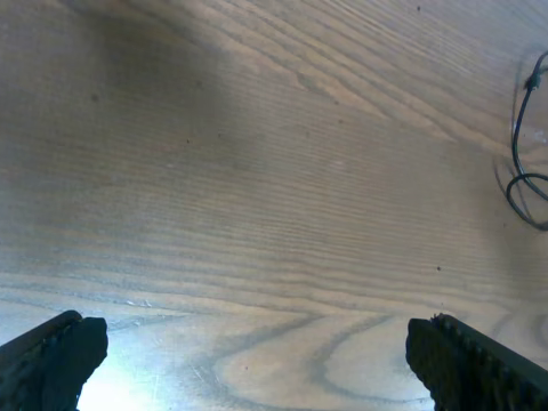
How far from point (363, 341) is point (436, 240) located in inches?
5.16

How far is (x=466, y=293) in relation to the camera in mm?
395

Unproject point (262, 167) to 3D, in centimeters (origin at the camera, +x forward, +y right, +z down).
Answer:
(27.9, -0.9, -2.9)

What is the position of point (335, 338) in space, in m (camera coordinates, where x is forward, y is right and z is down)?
(0.305, 0.049, 0.109)

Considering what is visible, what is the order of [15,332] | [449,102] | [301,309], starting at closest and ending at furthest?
1. [15,332]
2. [301,309]
3. [449,102]

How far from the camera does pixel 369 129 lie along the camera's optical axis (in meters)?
0.338

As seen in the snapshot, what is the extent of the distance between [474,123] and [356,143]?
18.0 centimetres

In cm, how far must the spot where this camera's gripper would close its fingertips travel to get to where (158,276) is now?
15.8

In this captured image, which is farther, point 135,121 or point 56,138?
point 135,121

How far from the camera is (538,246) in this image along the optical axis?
47.4cm

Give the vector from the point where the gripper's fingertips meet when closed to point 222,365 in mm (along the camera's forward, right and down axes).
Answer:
(159, -32, 77)

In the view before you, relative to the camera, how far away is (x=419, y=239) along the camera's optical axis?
0.363 meters

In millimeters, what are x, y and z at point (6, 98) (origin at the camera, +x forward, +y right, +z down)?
(199, -149, -60)

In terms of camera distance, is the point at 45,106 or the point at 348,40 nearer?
the point at 45,106

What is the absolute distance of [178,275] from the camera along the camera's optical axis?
0.243 metres

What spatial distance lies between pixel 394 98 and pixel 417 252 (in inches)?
5.86

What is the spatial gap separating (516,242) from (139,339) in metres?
0.435

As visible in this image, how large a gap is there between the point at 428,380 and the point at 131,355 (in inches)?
7.29

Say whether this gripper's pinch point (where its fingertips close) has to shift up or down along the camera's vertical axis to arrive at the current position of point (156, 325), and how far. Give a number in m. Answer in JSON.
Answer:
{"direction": "down", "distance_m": 0.043}

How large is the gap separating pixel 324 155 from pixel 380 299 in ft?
0.452

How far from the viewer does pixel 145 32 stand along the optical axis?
0.240 metres

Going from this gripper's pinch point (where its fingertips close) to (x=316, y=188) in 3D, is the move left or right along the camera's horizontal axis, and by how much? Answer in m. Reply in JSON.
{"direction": "right", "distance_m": 0.039}

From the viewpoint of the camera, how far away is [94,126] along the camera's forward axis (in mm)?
222

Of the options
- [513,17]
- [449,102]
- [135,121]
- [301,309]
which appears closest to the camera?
[135,121]

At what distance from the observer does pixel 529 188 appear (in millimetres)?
471

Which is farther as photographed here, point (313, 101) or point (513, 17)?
point (513, 17)

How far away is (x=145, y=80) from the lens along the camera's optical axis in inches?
9.41
